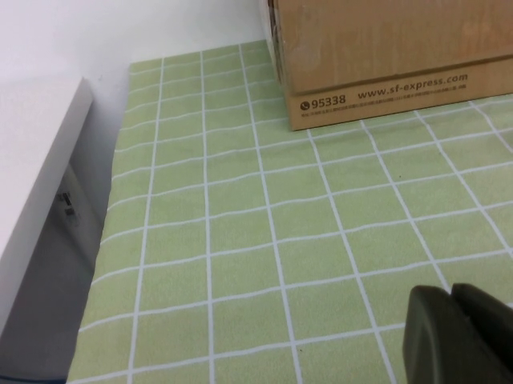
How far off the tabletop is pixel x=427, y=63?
5.4 centimeters.
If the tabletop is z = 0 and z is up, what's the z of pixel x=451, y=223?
0.0 centimeters.
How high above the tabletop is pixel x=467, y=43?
6.6 centimeters.
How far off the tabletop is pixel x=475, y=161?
0.0 centimeters.
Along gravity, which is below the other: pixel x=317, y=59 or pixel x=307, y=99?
Pixel x=307, y=99.
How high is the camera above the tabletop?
26.8 centimeters.
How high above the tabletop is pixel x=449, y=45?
6.7 centimeters.
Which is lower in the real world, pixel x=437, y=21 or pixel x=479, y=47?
Pixel x=479, y=47.
